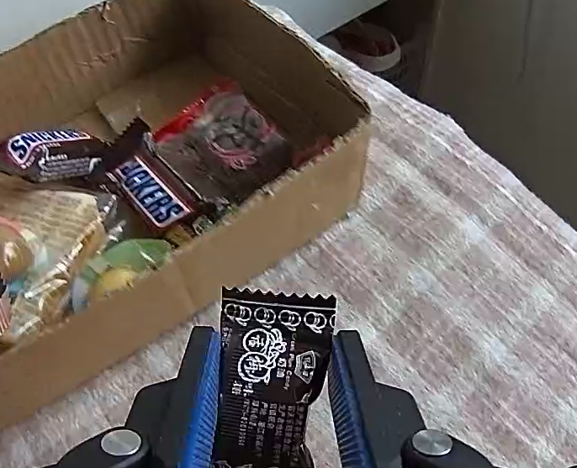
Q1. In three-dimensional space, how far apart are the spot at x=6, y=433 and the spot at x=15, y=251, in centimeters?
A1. Looks like 8.6 centimeters.

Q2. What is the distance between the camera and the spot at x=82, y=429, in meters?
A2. Maybe 0.199 meters.

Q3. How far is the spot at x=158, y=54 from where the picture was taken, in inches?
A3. It's roughly 12.1 inches from the lens.

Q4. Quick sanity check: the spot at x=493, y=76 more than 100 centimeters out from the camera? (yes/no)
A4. No.

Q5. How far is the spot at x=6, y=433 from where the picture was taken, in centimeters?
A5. I'd estimate 19.6 centimeters.

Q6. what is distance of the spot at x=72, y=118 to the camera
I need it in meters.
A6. Close to 0.296 meters.

